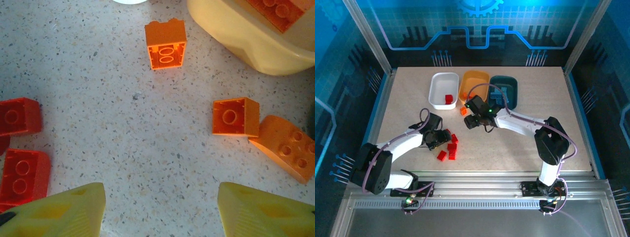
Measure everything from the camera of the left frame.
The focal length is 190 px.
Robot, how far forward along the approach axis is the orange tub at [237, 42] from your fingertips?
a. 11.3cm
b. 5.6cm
a.

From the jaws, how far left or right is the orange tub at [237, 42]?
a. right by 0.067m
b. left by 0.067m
a.

